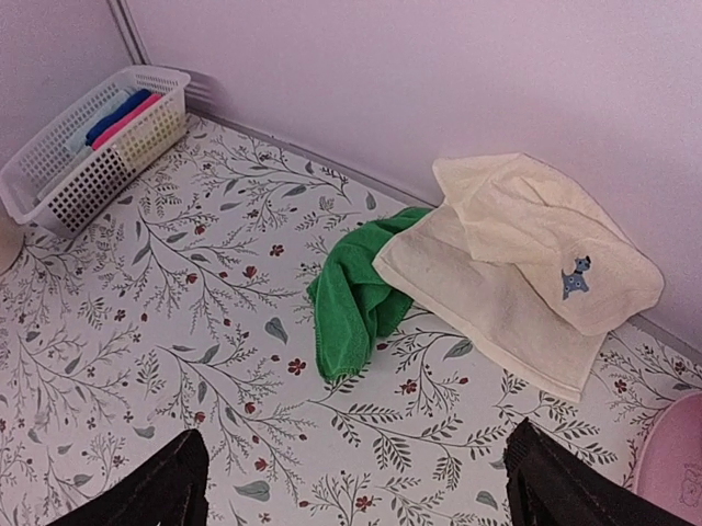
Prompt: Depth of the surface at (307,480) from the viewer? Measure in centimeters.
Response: 28.3

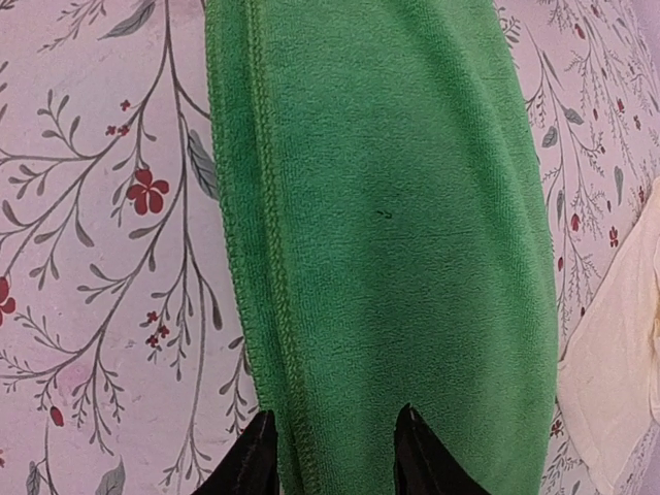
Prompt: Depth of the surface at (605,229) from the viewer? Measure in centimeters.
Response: 19.7

